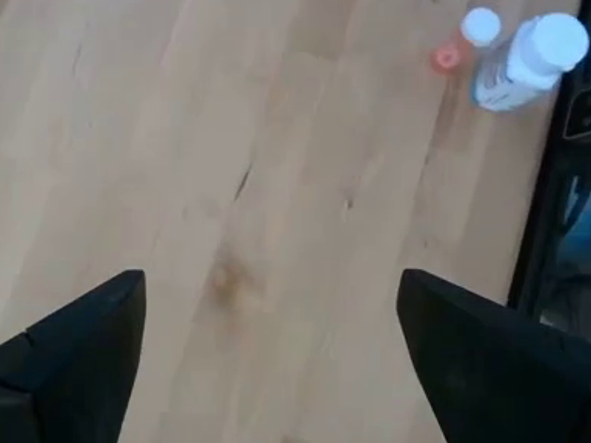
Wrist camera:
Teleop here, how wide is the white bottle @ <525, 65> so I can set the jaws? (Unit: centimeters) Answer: 4.7
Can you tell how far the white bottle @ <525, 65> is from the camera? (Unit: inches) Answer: 14.2
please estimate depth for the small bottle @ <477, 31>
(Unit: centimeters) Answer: 37.1
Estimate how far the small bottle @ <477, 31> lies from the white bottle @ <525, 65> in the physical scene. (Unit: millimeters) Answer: 42
